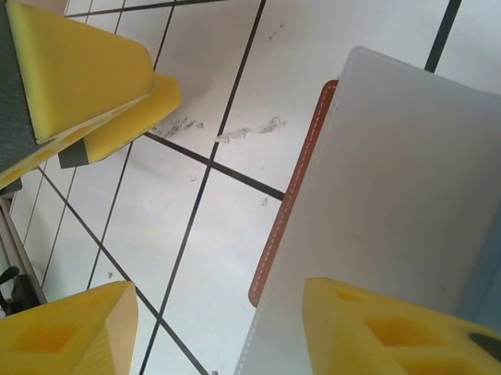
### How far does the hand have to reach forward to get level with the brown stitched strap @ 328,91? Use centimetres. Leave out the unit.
8.0

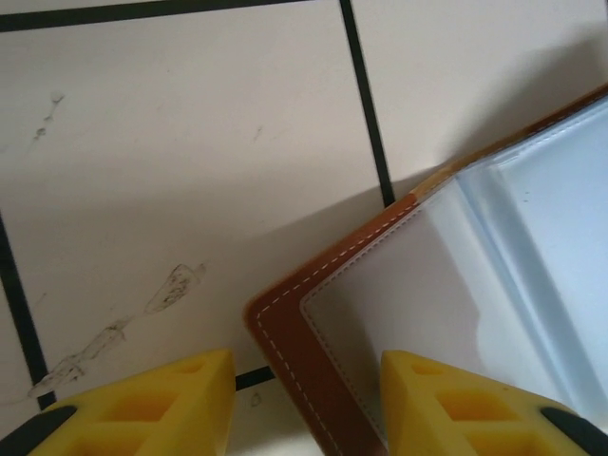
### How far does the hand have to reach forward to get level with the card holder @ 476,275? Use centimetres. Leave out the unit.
3.2

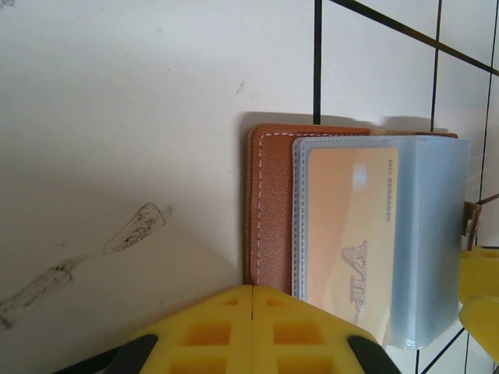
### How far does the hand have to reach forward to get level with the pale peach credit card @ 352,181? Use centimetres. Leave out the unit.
2.6

